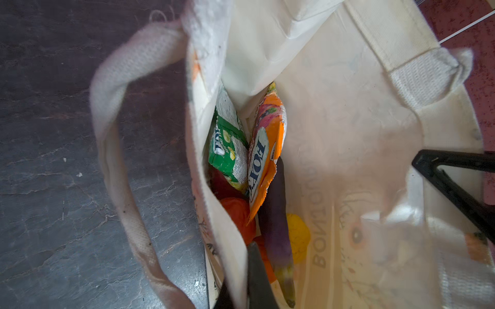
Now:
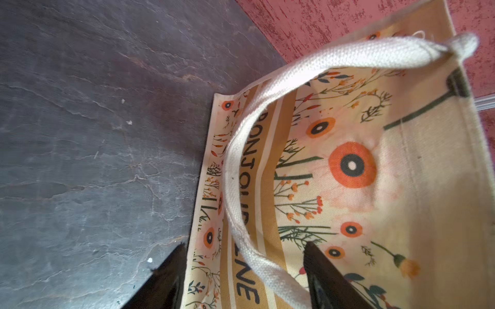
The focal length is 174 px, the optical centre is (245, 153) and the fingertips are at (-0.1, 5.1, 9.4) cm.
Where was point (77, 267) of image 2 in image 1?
[88, 302]
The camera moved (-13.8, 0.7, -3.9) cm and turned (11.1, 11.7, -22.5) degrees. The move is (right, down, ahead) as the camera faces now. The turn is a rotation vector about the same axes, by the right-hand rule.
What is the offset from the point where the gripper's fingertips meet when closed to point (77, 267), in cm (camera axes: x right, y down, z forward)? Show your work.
Same point in image 1: (88, 302)
Lens distortion: small
Corrected for the turn = (88, 302) rotated by (-11.1, -11.7, 22.5) degrees = (-133, 310)
Parallax in x = -133 − 77 = -210 px
Pixels from centre = -133 − 245 = -378 px
Depth = (focal length × move right − pixels from centre × move ahead) / parallax = (174 × (-13.8) − (-378) × (-3.9)) / (-210) = (-2401.2 − 1474.2) / (-210) = -3875.4 / (-210) = 18.5 cm
Right of the camera ≈ -17.9 cm
Down from the camera ≈ 11.4 cm
Offset = (right, down, depth) − fingertips = (-17.9, 11.4, 18.5) − (-0.1, 5.1, 9.4) = (-17.8, 6.3, 9.1) cm
Between the fingers? no
